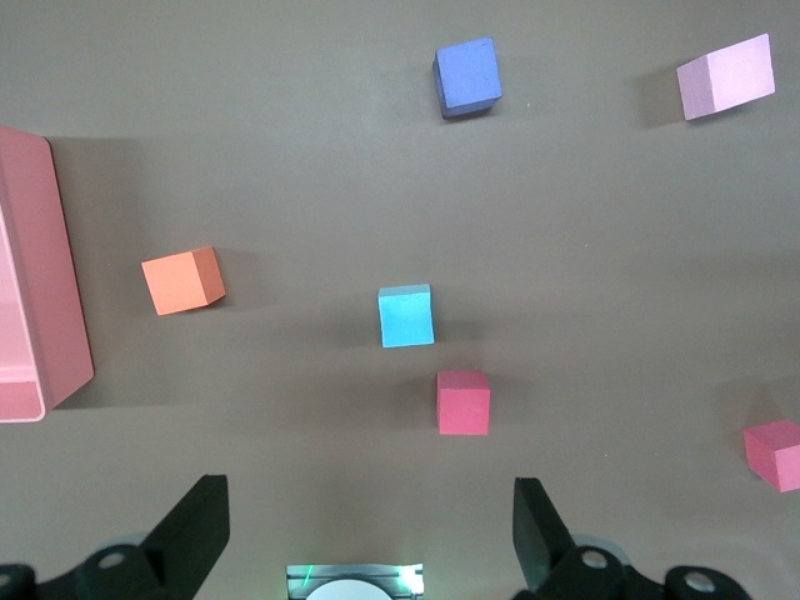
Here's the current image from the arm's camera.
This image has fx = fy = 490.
To line the gripper up with the blue block at column 404, row 306, it should move zero inches to the right and one inch up.
With respect to the fingers, the pink-red cube at column 463, row 390 is located on the right.
The axial distance from the jaws to the blue block at column 404, row 306 is fifteen inches.
In the pointing direction, the distance still to close between the jaws and the pink-red cube at column 463, row 390 is sixteen inches.
